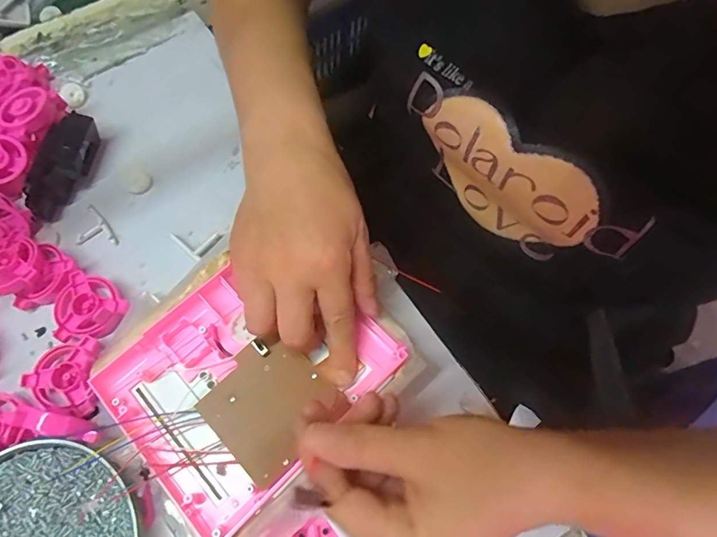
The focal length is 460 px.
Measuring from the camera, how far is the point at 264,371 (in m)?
0.292

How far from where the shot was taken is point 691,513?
8.67 inches

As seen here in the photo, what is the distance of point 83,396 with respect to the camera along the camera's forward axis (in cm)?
30.7

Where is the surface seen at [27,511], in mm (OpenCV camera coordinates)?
(-208, 154, 269)

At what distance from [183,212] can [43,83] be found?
211 mm

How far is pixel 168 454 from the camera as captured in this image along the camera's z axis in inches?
10.27

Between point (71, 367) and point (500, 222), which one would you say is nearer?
point (500, 222)

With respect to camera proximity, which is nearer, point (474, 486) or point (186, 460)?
point (474, 486)

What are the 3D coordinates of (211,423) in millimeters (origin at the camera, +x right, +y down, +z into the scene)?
(-92, 97, 276)

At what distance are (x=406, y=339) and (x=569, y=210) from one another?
12.8cm

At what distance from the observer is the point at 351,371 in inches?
11.72

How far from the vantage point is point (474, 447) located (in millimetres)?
212

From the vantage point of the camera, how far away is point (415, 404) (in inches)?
12.80

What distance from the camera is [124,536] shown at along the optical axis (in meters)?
0.275

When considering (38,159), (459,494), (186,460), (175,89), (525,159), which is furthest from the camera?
(175,89)

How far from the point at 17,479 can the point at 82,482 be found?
4.0cm

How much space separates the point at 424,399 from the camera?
32.8 centimetres

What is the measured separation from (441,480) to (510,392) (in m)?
0.239

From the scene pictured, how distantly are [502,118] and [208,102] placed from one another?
30.8 cm

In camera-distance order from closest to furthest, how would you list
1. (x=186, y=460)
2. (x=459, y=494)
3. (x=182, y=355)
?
(x=459, y=494)
(x=186, y=460)
(x=182, y=355)

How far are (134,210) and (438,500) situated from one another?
0.324 m

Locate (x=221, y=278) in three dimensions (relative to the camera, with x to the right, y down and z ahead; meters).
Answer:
(-0.098, 0.007, 0.318)

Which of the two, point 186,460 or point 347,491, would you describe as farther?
point 186,460
